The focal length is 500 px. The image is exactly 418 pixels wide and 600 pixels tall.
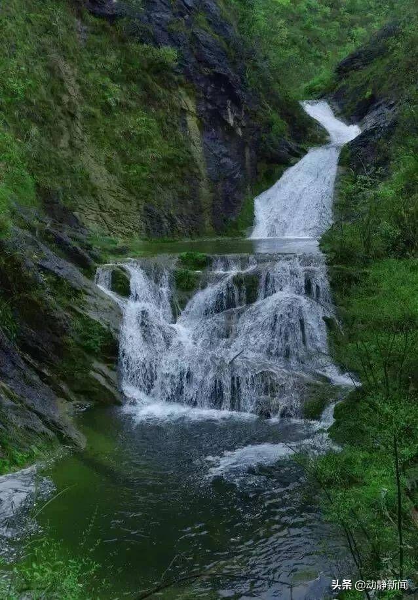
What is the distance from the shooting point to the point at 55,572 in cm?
387

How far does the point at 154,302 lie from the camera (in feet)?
44.9

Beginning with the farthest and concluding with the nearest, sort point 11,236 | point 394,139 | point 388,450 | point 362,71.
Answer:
point 362,71 → point 394,139 → point 11,236 → point 388,450

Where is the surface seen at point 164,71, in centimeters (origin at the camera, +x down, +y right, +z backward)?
(-976, -192, -2153)

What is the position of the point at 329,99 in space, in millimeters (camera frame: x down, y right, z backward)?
(-13080, 7856, -32906)

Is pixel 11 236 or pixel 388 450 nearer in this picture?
pixel 388 450

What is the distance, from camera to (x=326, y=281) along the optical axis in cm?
1345

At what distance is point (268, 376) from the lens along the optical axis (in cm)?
1095

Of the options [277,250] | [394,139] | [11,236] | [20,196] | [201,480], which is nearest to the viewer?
[201,480]

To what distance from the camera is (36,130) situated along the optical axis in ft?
52.7

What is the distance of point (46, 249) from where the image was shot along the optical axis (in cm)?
1204

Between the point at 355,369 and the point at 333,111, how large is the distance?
2686 centimetres

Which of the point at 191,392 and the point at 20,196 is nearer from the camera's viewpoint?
the point at 191,392

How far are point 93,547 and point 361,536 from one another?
2949mm

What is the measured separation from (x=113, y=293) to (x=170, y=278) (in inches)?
66.8

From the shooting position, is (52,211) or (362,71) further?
(362,71)

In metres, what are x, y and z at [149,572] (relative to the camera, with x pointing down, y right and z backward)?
(2.88, -0.63, -5.32)

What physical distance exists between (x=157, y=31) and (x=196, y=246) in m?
10.5

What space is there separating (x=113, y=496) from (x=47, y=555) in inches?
65.0

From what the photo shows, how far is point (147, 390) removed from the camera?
457 inches

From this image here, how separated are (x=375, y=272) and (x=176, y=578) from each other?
8.38 metres

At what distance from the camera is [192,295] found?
1391 cm

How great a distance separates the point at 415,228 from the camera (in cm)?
1273
